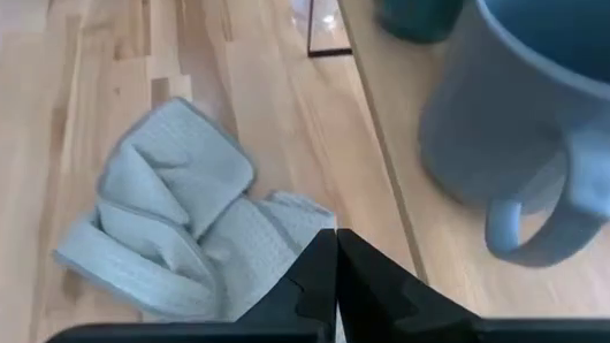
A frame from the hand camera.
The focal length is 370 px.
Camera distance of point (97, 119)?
Maybe 399 millimetres.
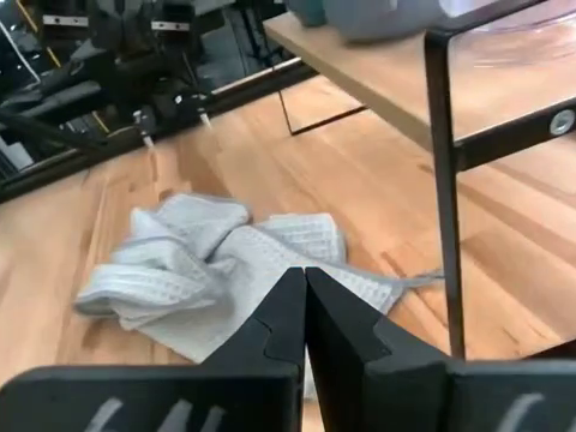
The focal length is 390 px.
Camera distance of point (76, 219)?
Maybe 522 millimetres.
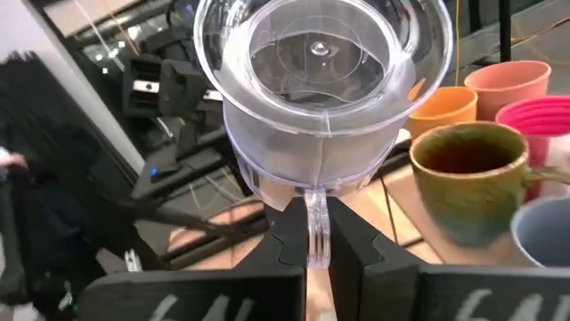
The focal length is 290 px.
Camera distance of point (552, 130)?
Maybe 304 millimetres.
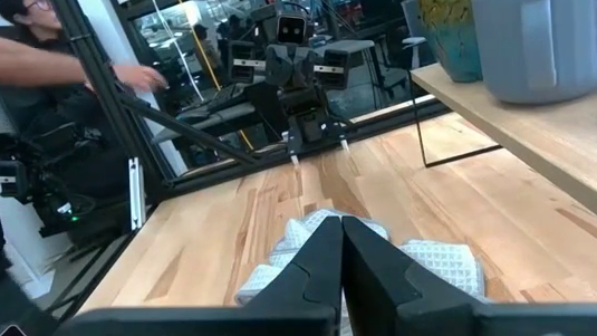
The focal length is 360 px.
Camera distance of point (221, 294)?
Maybe 419 millimetres.
